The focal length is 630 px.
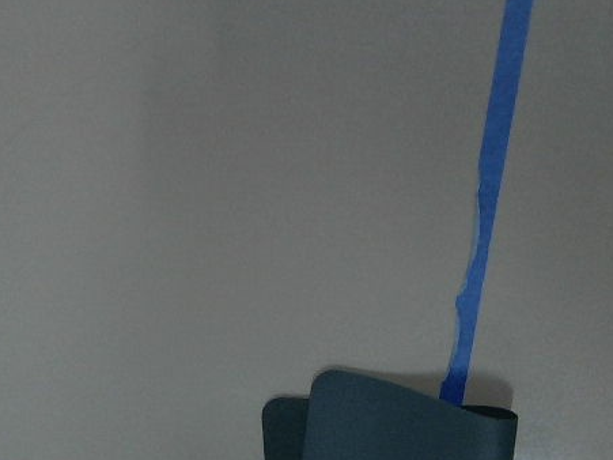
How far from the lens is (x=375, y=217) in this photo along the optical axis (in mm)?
266

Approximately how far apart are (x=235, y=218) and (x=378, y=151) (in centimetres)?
6.9

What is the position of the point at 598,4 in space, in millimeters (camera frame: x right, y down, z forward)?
(109, -84, 237)

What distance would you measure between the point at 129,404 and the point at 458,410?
156mm

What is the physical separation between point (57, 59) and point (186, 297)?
12.2cm

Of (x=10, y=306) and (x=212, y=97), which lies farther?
(x=10, y=306)

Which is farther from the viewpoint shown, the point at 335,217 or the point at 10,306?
the point at 10,306

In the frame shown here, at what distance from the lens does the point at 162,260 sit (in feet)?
0.94

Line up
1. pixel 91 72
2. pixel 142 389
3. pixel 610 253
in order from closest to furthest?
pixel 610 253 < pixel 91 72 < pixel 142 389

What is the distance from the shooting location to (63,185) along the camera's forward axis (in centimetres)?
29.1

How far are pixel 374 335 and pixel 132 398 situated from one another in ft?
0.41

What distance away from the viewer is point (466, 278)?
26.4cm

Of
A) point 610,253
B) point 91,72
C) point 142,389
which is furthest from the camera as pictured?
point 142,389

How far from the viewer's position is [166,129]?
27.6 centimetres

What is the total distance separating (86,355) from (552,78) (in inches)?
9.58

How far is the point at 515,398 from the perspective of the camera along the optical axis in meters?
0.27

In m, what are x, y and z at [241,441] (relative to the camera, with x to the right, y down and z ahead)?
(-0.031, 0.101, 0.297)

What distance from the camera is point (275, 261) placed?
0.28 meters

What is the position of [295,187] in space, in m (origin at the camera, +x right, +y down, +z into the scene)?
(-0.005, -0.018, 0.270)

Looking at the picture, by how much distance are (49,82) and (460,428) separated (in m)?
0.24

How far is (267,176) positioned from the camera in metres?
0.27

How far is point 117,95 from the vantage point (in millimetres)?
278

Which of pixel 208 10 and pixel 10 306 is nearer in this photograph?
pixel 208 10
